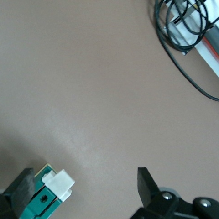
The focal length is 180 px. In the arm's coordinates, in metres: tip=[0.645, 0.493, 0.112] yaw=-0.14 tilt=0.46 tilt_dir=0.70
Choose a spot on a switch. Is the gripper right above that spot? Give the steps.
Switch: at (44, 200)
Where the gripper would land: (67, 164)
Error right in the picture ≈ -0.033 m
Error up in the picture ≈ -0.038 m
Picture right, in the arm's axes = (cos(yaw), sin(yaw)) = (cos(-0.14), sin(-0.14)) = (0.990, -0.140)
Picture up, in the arm's axes = (-sin(yaw), cos(yaw)) = (0.140, 0.990)
Move = error right × picture right + error up × picture up = -0.033 × (0.990, -0.140) + (-0.038) × (0.140, 0.990) = (-0.038, -0.033) m
Goal = tip + move = (0.645, 0.493) + (-0.038, -0.033) = (0.607, 0.460) m
Distance to move = √((-0.038)² + (-0.033)²) = 0.050 m
Lined up (within 0.02 m)? 0.050 ≥ 0.02, so no
